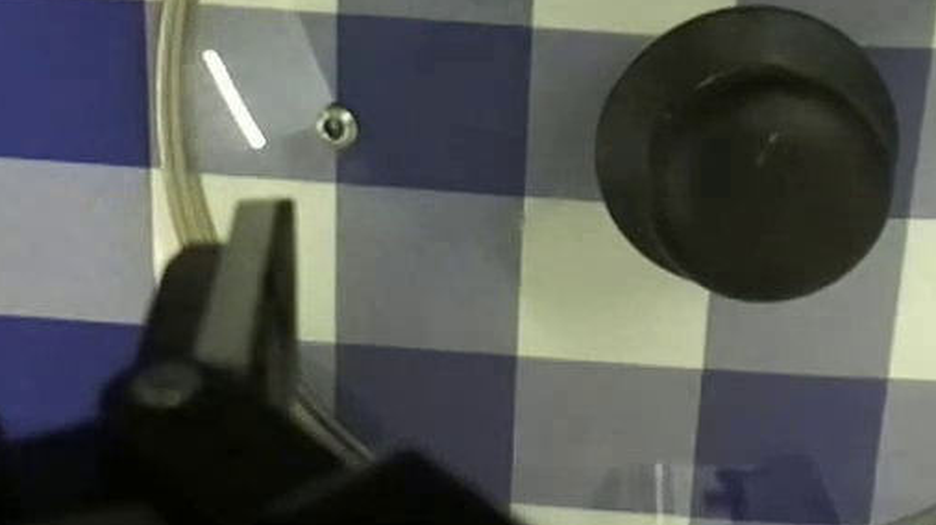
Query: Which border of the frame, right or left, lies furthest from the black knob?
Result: left
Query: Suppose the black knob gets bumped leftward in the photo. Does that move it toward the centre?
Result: yes
